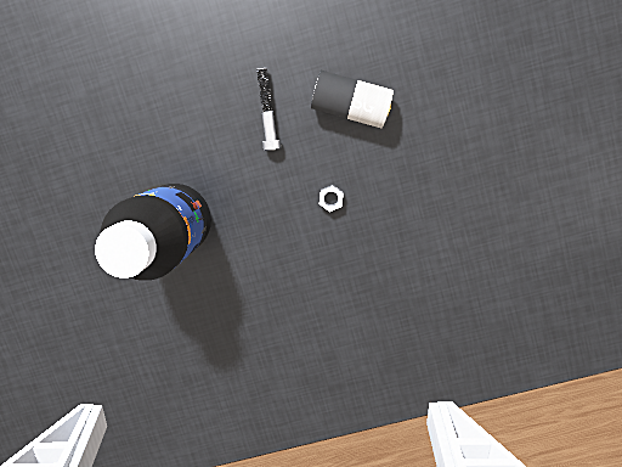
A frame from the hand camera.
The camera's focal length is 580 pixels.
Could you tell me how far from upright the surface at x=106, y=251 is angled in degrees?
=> About 90°.
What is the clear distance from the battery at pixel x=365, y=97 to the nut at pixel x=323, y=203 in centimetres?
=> About 5 centimetres.
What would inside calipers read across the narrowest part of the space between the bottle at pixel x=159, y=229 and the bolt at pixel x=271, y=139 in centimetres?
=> About 6 centimetres.
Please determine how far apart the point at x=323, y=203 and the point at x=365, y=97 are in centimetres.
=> About 8 centimetres.
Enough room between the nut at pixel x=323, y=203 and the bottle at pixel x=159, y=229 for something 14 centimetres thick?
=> No.
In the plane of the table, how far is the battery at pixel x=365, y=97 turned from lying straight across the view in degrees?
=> About 15°.
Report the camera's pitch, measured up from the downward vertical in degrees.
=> About 12°.
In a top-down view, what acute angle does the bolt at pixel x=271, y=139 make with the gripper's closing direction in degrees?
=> About 83°.
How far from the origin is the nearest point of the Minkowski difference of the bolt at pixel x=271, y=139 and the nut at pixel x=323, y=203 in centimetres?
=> About 4 centimetres.
